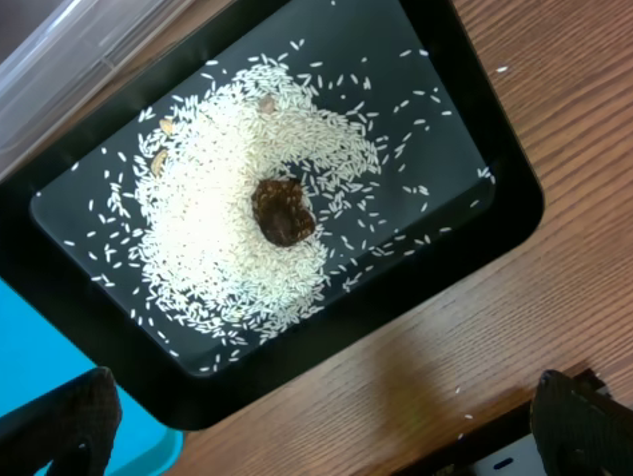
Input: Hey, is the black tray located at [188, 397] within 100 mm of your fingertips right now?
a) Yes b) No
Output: b)
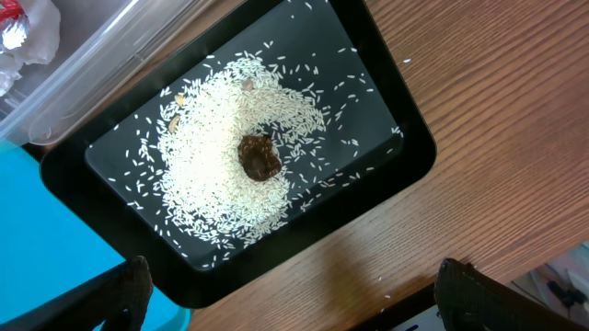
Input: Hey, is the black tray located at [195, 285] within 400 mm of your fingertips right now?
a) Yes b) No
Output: a)
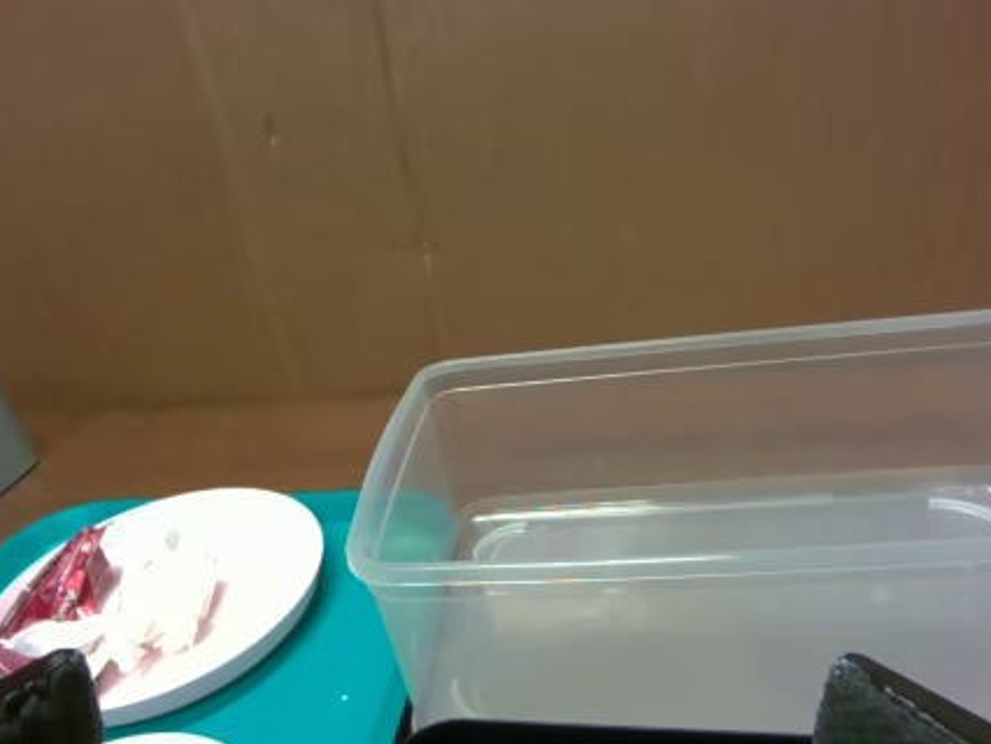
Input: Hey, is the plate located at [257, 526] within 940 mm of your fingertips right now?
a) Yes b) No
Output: a)
